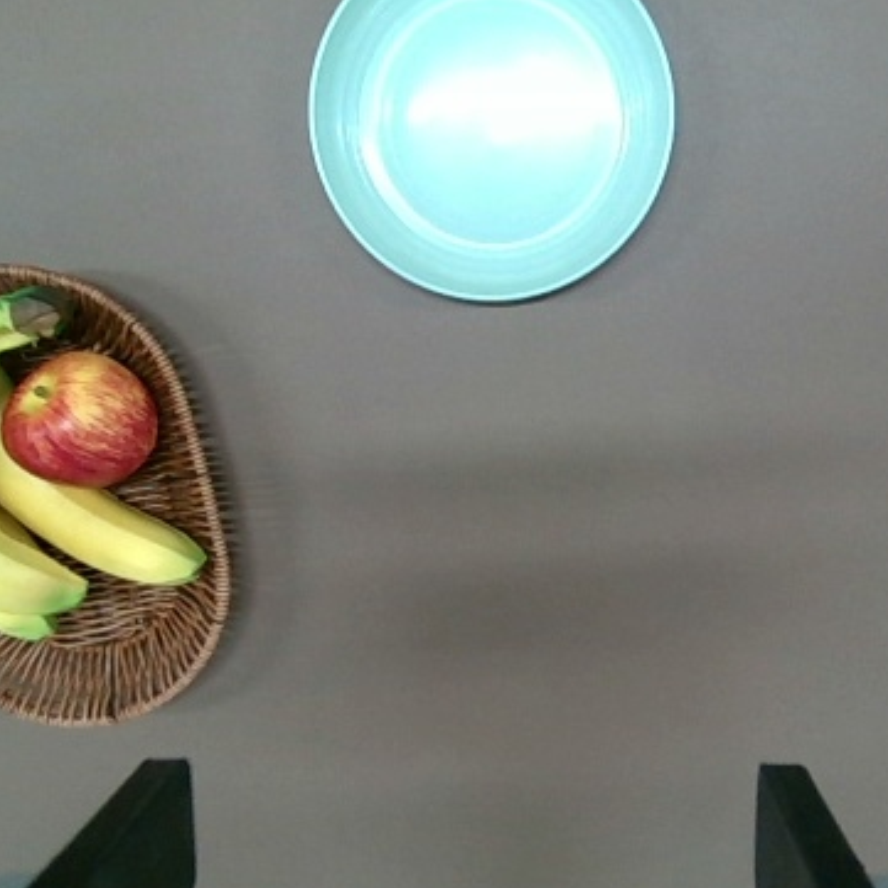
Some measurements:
How much is the width of the apple at 79,421? Answer in inches. Roughly is fine. 3 in.
The brown wicker basket at 134,645 is how far from the camera? Answer in inches. Roughly is fine. 23 in.
the depth at the plate at 490,97? Answer in inches. Roughly is fine. 21 in.
Along the viewing direction, how far away is the apple at 79,421? Answer in inches. Roughly is fine. 20 in.
